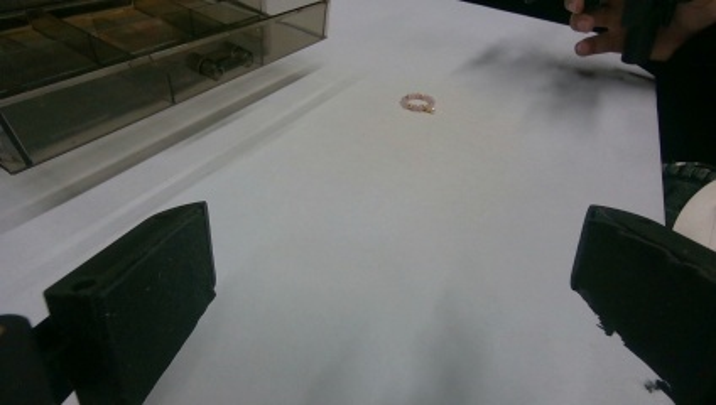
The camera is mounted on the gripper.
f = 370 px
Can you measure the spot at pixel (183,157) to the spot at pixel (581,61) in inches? The vector from the spot at pixel (183,157) to the spot at pixel (581,61) has a length of 16.9 in.
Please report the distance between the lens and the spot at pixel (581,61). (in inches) Relative to the camera, the spot at pixel (581,61) sits at a depth of 16.3 in.
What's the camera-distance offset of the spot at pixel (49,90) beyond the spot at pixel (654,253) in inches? Subtracting the depth of the spot at pixel (654,253) from that of the spot at pixel (49,90) gives 3.3 in.
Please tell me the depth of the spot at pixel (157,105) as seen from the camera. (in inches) Relative to the camera, the spot at pixel (157,105) sits at a depth of 7.6 in.
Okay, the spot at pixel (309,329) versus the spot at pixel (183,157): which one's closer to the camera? When the spot at pixel (309,329) and the spot at pixel (183,157) are compared by distance to the camera, the closer is the spot at pixel (309,329).
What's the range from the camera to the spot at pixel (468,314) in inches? From the look of it, the spot at pixel (468,314) is 6.5 in from the camera.
